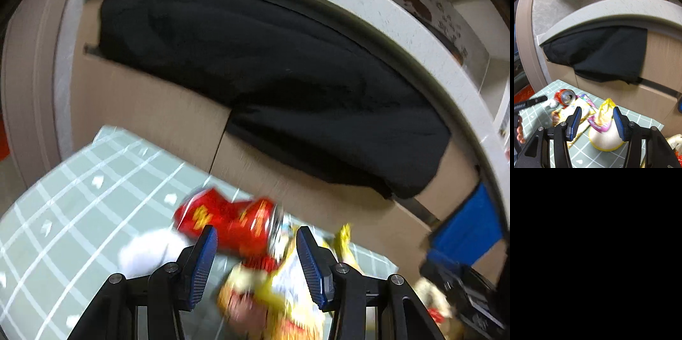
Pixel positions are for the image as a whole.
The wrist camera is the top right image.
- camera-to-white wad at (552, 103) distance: 11.3 inches
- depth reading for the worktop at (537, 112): 10.4 inches
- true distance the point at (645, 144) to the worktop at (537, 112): 17.0 inches
